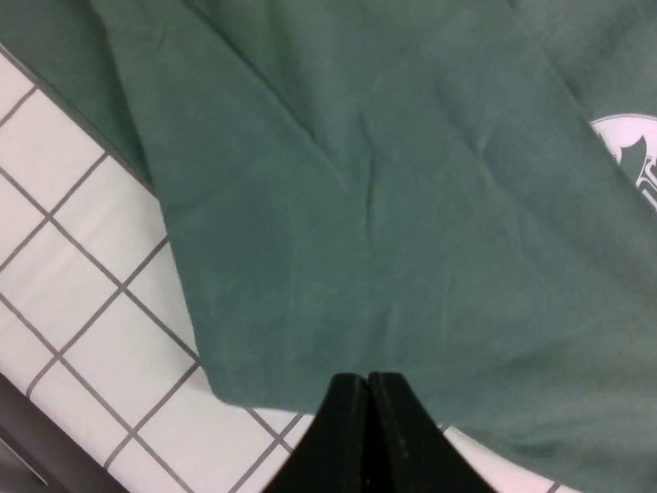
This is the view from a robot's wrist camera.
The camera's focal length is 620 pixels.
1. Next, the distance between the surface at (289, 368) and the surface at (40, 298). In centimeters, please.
12.0 cm
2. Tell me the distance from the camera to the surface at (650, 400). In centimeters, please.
24.9 cm
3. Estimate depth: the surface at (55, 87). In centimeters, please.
29.4 cm
